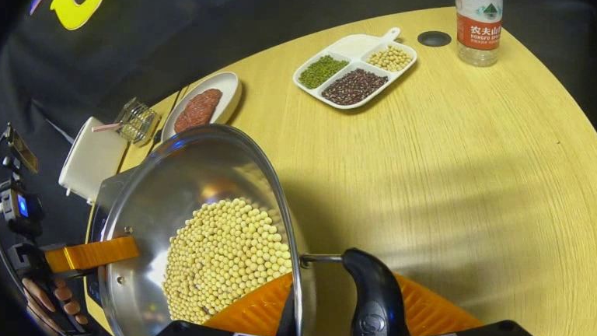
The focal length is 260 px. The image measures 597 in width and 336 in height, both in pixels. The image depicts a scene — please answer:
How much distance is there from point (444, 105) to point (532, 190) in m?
0.150

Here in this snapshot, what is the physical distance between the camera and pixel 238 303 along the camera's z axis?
0.100m

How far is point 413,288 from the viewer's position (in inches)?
4.02

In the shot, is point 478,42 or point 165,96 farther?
point 165,96

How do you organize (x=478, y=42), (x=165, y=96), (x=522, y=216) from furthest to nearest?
(x=165, y=96) → (x=478, y=42) → (x=522, y=216)

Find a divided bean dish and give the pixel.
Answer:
[356, 71]

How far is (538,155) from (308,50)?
452mm

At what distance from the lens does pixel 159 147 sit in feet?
0.750

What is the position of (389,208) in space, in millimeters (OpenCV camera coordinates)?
(84, 44, 218)

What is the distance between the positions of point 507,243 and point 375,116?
21.7 cm

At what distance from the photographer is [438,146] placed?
225 mm

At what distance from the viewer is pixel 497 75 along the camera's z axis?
226mm

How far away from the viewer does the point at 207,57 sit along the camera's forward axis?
0.580m

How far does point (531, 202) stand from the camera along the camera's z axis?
0.481 feet

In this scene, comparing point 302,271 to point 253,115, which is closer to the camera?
point 302,271

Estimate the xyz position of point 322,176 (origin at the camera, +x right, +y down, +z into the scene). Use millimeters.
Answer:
(27, 11, 276)

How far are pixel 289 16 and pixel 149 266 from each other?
58.6 cm

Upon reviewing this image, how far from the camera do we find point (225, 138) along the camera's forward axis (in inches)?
7.69
